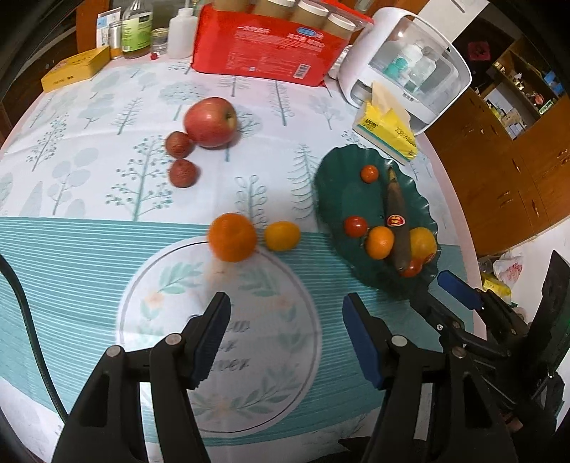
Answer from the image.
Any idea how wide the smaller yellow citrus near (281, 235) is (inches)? Close to 1.4 in.
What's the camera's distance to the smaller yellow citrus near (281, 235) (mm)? Around 209 mm.
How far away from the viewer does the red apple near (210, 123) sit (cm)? 20.3 cm.
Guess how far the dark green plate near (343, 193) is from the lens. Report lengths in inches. 11.3 in or so.
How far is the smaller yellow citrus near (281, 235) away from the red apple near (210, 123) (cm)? approx 14.5 cm
